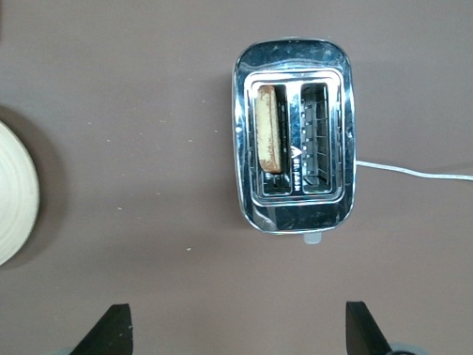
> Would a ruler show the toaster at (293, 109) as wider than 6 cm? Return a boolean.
true
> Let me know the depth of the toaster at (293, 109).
45.3 cm
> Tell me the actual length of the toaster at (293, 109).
24.4 cm
